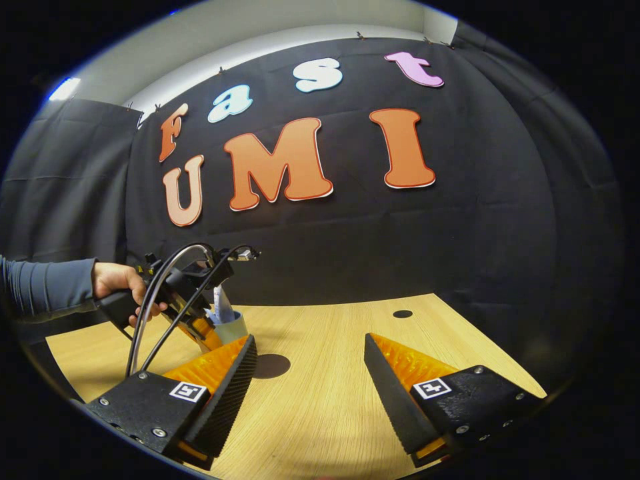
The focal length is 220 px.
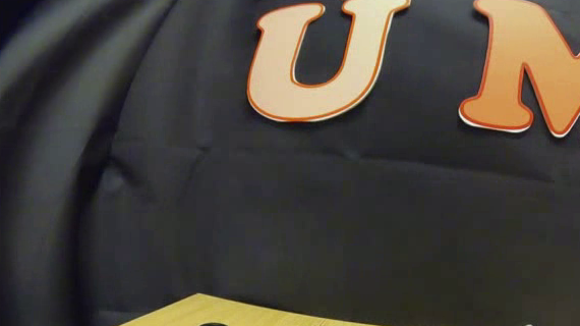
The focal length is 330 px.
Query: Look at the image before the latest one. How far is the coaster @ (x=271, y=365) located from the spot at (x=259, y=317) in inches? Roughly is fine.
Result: 12 inches
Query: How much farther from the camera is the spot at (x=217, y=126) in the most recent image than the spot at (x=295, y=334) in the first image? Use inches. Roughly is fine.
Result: 8 inches
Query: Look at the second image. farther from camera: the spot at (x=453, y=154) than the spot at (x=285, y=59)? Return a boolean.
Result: False
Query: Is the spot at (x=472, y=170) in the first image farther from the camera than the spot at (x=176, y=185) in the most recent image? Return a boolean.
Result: False
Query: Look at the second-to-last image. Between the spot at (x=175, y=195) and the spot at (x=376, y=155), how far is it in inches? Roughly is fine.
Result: 33 inches
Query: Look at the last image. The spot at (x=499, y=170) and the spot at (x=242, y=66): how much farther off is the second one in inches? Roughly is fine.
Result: 8 inches
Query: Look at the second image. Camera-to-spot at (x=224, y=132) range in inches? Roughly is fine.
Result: 26 inches
